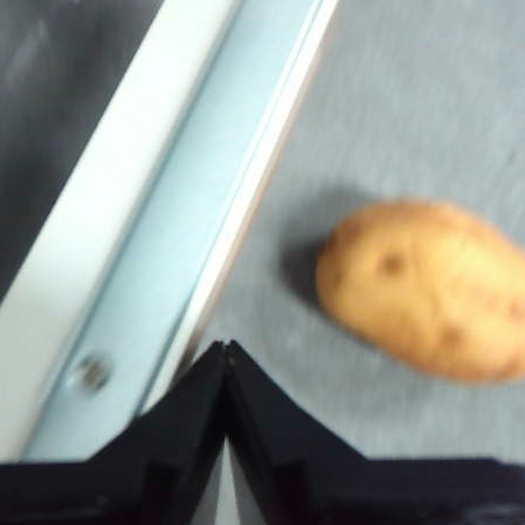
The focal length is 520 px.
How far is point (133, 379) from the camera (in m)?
0.111
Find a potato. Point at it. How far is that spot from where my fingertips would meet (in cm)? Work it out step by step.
Where the fingertips would meet: pixel (228, 379), depth ≈ 12.3 cm
Potato: pixel (420, 277), depth ≈ 19.0 cm
Forward = object depth - fingertip depth = 19.0 - 12.3 = 6.7 cm
Right of the fingertips ≈ 6.9 cm
Down from the fingertips ≈ -2.1 cm
Distance = √(forward² + right² + down²) = √(6.7² + 6.9² + (-2.1)²) = 9.8 cm
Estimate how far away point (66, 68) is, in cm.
23.7
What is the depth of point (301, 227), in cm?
23.2
